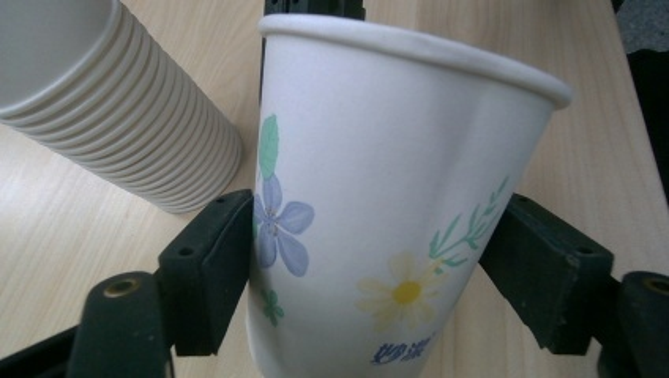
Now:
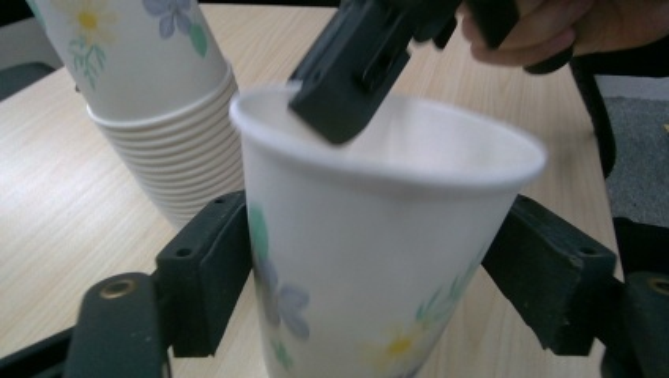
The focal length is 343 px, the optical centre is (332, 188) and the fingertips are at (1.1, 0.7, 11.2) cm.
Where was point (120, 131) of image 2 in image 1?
[21, 117]
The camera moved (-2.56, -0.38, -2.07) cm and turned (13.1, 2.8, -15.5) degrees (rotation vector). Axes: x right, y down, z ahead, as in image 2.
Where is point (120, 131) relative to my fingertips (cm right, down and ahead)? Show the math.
Match in image 1: (21, 117)
Lens distortion: small
Without the rotation = (21, 117) rotated by (-13.1, -2.8, 15.5) degrees = (26, 112)
Shift in x = 26 − 120 = -94 px
Pixels from centre = 26 − 332 = -306 px
Depth = (focal length × move right − pixels from centre × move ahead) ÷ shift = (343 × (-2.56) − (-306) × (-2.07)) ÷ (-94) = (-878.08 − 633.42) ÷ (-94) = -1511.5 ÷ (-94) = 16.1 cm
Right of the camera ≈ -10.1 cm
Down from the camera ≈ -2.7 cm
From the fingertips = (right, down, depth) − fingertips = (-10.1, -2.7, 16.1) − (1.1, 0.7, 11.2) = (-11.2, -3.4, 4.9) cm
Is that point where the fingertips would close? no
